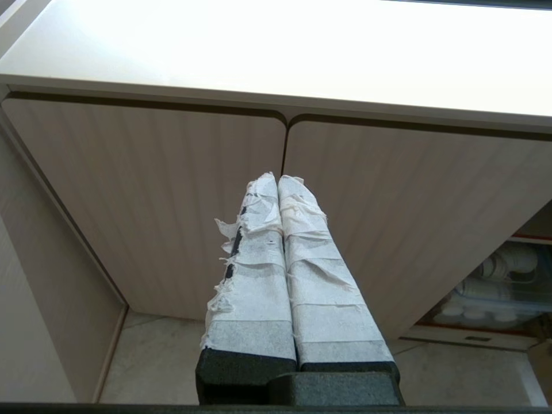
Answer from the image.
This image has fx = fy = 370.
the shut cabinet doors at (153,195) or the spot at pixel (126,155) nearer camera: spot at pixel (126,155)
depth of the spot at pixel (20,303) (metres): 0.678
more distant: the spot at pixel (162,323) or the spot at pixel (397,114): spot at pixel (162,323)
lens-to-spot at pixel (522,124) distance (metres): 0.509
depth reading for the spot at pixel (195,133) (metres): 0.537
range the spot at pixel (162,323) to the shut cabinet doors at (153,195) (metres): 0.715
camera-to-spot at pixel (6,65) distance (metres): 0.475
